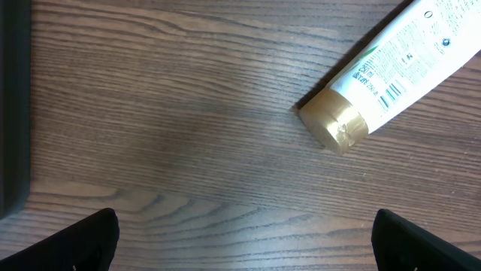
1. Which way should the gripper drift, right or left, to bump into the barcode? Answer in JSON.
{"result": "right"}
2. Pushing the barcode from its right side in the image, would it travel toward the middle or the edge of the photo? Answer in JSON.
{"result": "the middle"}
